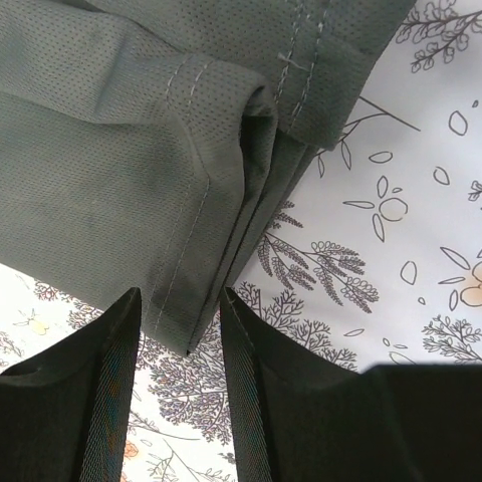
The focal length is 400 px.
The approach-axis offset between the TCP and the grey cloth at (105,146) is 32mm.
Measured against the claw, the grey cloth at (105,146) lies left.
